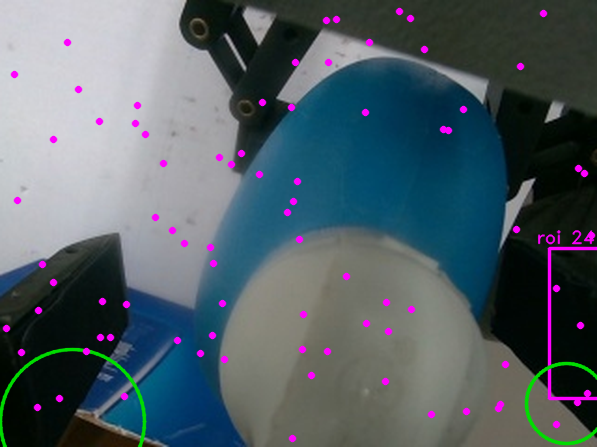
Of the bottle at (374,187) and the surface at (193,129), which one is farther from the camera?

The surface at (193,129).

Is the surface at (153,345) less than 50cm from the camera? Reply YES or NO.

YES.

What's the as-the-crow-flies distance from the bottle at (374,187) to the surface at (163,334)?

28.8cm.

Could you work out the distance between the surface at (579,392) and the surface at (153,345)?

27.2cm.

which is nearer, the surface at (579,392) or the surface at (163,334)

The surface at (579,392).

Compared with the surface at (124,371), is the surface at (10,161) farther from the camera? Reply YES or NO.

YES.

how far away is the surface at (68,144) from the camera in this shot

34.0cm.

